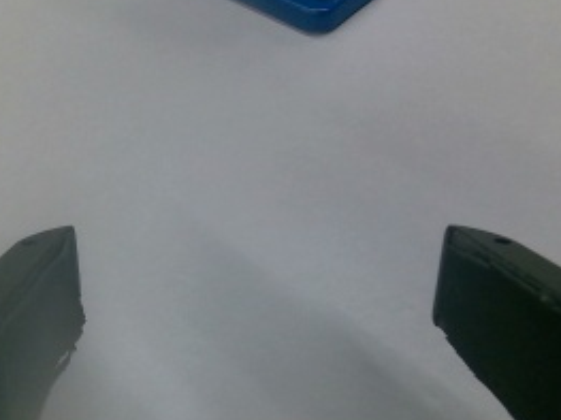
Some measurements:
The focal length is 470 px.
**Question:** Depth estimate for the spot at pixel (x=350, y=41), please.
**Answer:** Roughly 20.6 centimetres

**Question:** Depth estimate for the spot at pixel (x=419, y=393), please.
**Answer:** Roughly 12.8 centimetres

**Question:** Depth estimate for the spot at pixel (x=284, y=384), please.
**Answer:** Roughly 12.9 centimetres

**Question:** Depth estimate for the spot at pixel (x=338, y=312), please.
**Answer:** Roughly 14.0 centimetres

